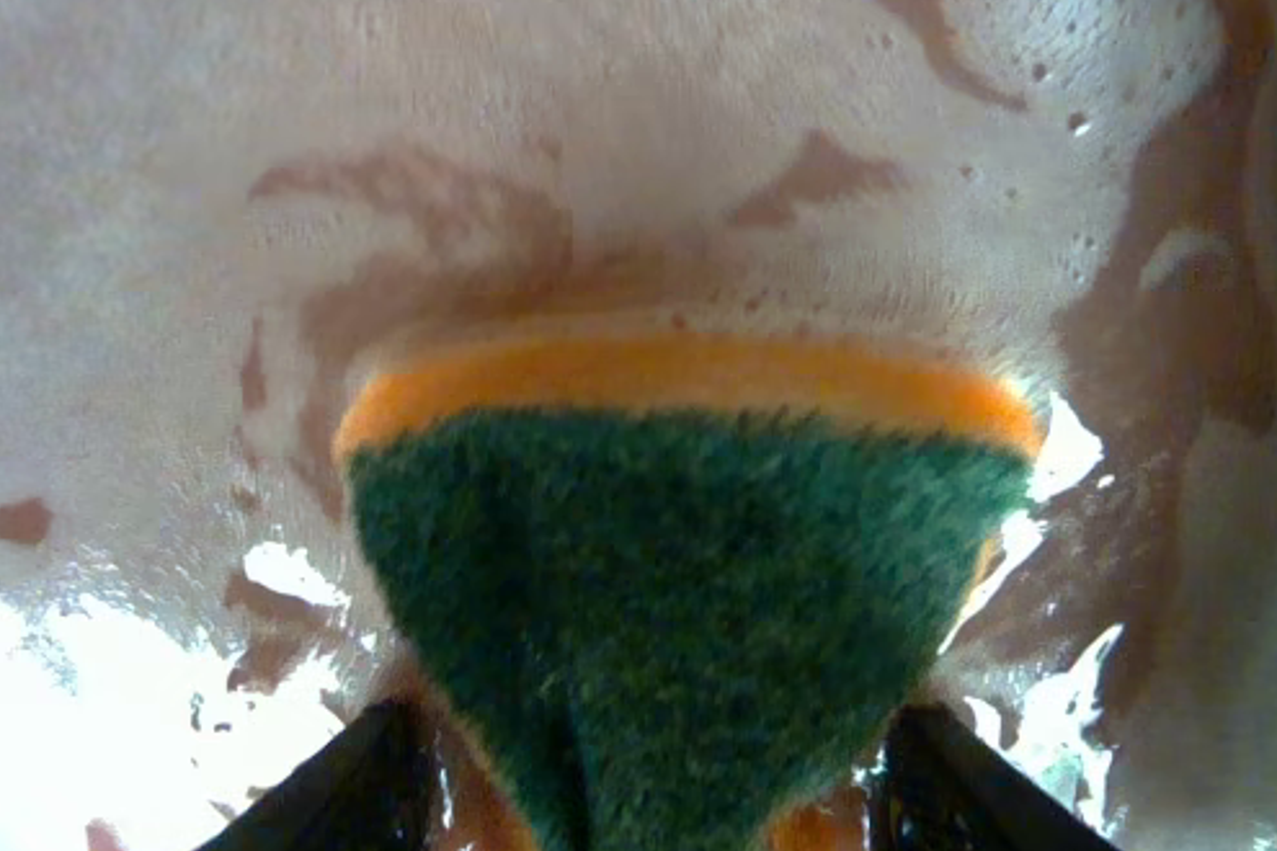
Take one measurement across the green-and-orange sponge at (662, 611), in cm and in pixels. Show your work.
Actual span ≈ 5.2 cm
Edges: (390, 611), (958, 611)
Apparent span = 958 - 390 = 568 px
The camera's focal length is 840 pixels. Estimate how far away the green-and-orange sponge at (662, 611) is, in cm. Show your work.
Distance from the camera = focal length * actual span / apparent span = 840 * 5.2 / 568 = 7.7 cm
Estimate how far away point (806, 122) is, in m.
0.069
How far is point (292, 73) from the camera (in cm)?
7.4
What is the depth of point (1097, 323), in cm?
7.6
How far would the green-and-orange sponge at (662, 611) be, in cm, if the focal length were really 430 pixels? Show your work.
Distance from the camera = focal length * actual span / apparent span = 430 * 5.2 / 568 = 3.9 cm
